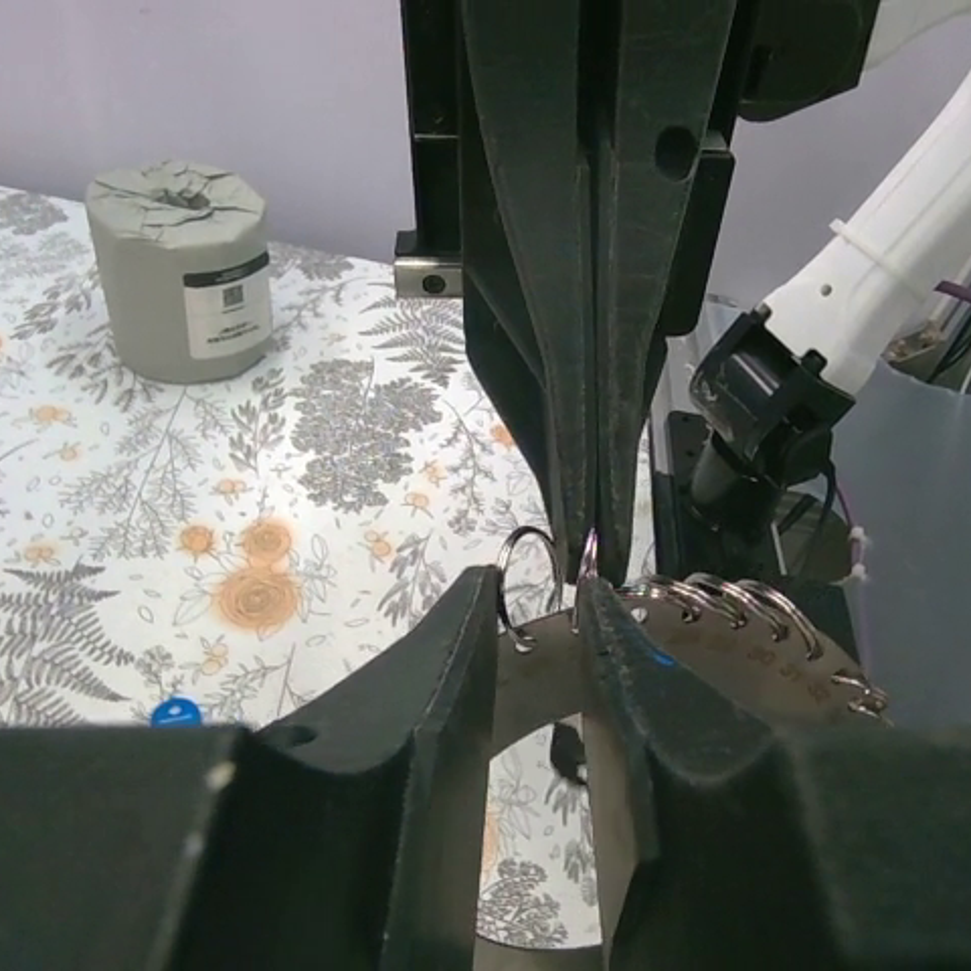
Operator: Is the grey cylinder broader than 23 cm?
(A) No (B) Yes
Robot: (A)
Operator: Tell me if the grey cylinder is up or down from the blue-tagged key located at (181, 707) in this photo.
(A) up (B) down
Robot: (A)
Operator: Move the blue-tagged key, not the camera: which way, horizontally, gets it centred in the image?
(A) right (B) left
Robot: (A)
Operator: Picture the camera frozen in place: which way must the grey cylinder move to reach the horizontal centre of the image?
(A) left (B) right
Robot: (B)
